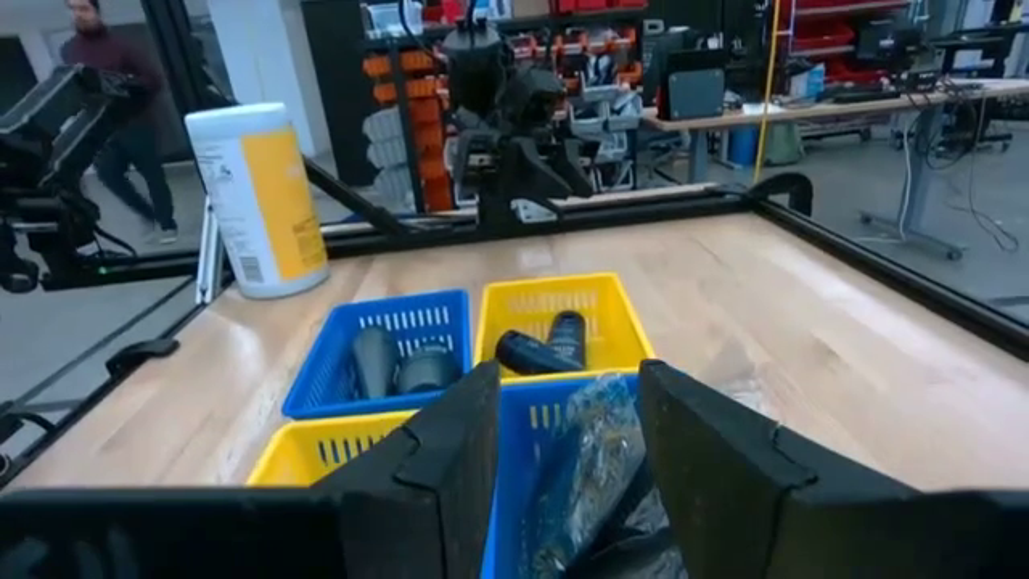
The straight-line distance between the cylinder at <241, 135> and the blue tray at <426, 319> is 12 inches.
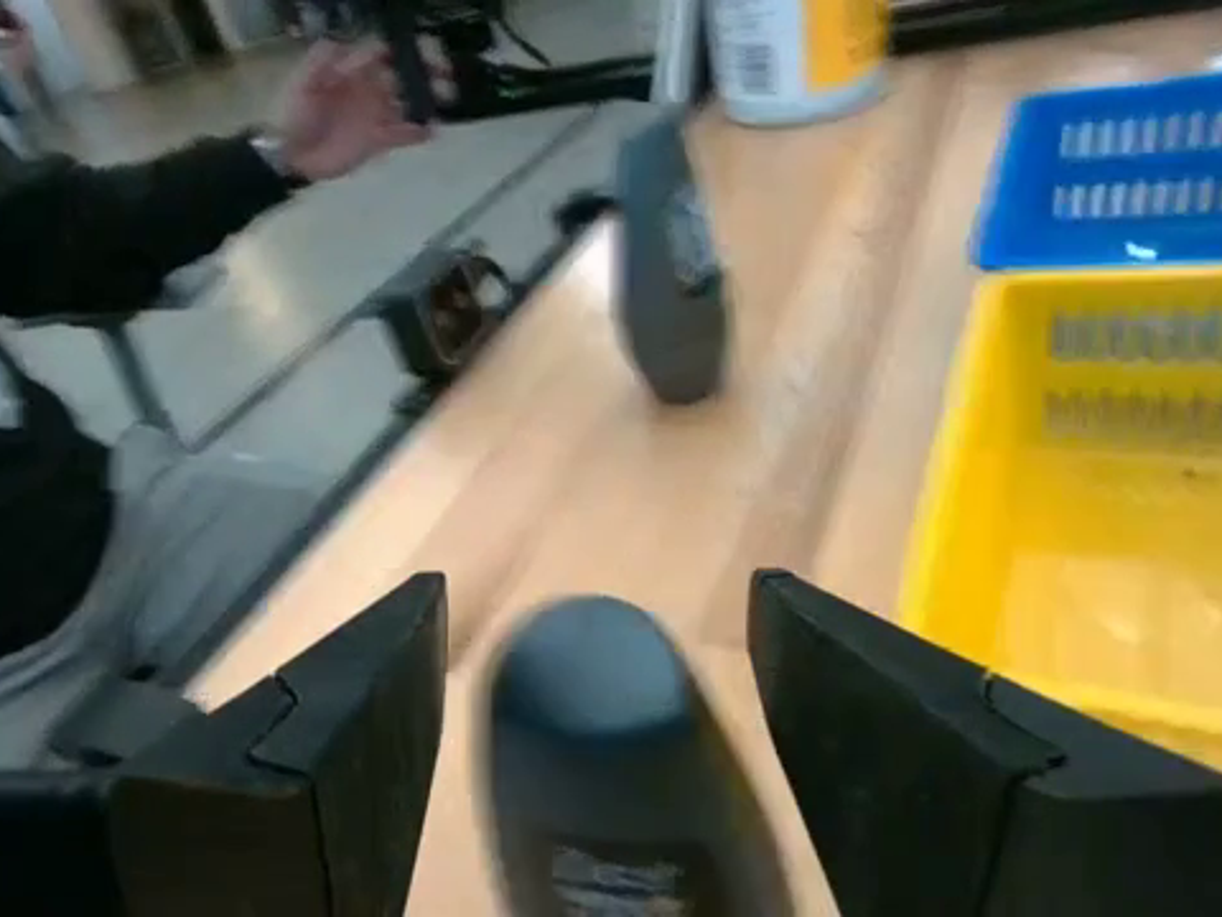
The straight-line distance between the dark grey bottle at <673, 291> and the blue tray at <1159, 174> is 8 inches.
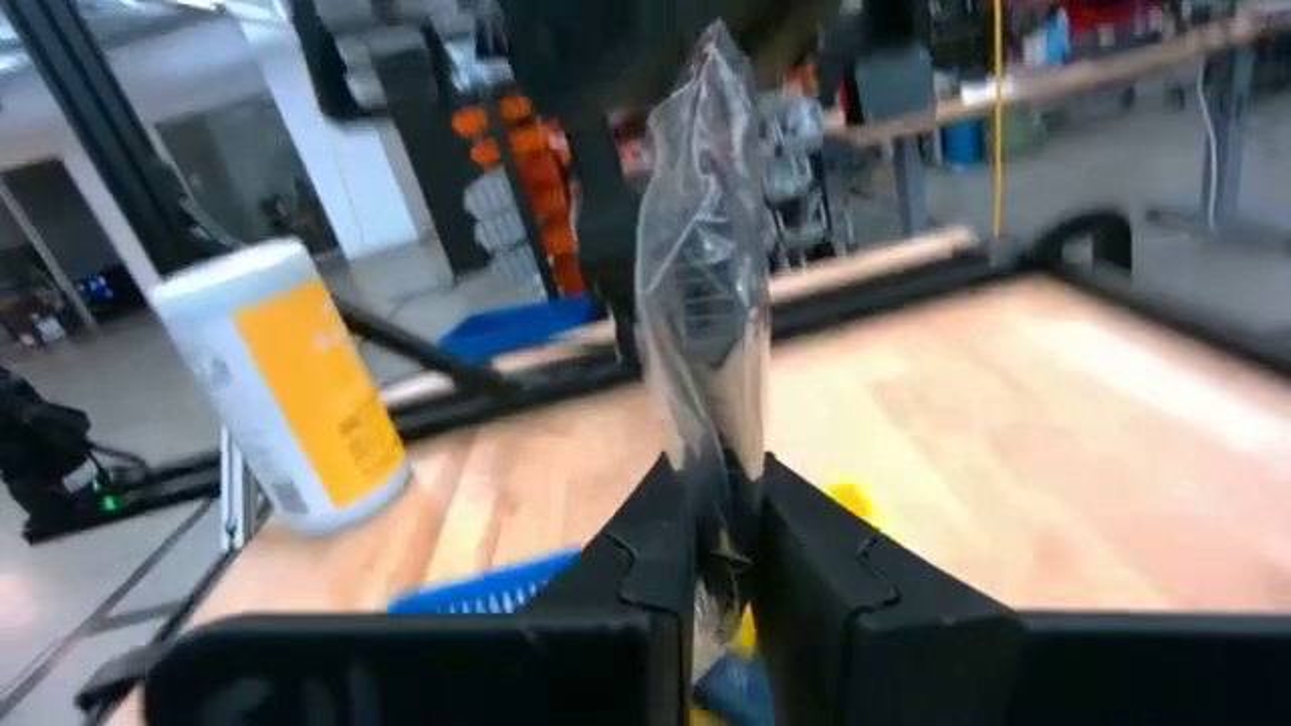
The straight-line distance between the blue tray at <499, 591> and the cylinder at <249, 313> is 11 inches.
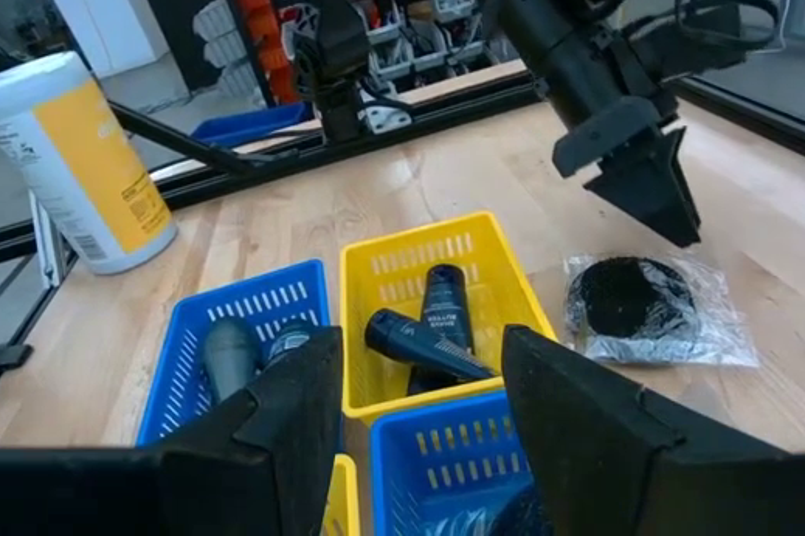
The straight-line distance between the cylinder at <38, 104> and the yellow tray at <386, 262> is 14 inches.
